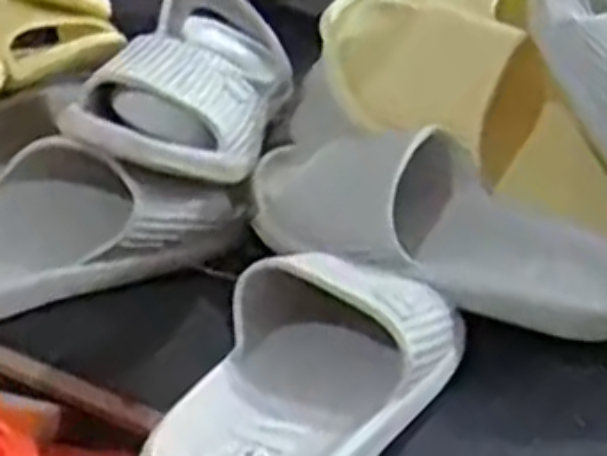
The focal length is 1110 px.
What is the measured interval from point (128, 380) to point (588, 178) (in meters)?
0.320

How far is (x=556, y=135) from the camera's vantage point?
0.716 meters

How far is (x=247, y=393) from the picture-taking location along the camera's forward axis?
1.819 feet

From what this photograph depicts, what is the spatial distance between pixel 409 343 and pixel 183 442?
0.131 meters

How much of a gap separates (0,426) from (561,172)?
401 mm

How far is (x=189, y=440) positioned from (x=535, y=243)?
27.2 cm

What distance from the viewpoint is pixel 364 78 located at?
742 mm

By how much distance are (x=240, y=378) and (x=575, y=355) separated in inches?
7.84

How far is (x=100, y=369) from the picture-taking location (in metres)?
0.676

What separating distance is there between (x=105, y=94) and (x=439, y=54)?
20.9 centimetres

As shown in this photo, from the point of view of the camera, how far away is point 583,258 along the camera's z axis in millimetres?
653

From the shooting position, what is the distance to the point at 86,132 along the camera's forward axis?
664 millimetres

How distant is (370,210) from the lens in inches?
25.88

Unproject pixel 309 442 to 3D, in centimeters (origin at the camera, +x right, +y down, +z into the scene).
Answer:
(0.3, 10.1, 52.4)

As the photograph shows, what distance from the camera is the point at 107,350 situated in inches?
26.68

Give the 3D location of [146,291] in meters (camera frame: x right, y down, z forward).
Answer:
(-0.095, 0.039, 0.688)

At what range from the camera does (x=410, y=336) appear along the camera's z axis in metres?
0.571

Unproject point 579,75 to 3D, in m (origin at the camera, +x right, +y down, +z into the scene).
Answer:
(0.173, -0.096, 0.683)
